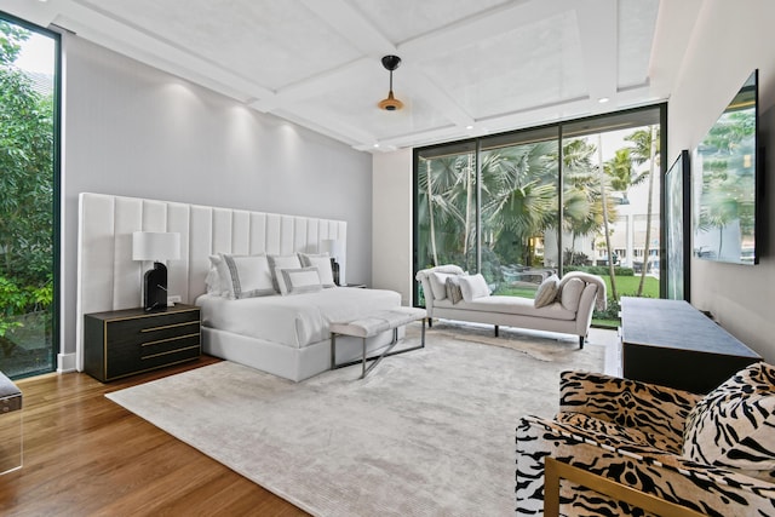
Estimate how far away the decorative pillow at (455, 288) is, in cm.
495.3
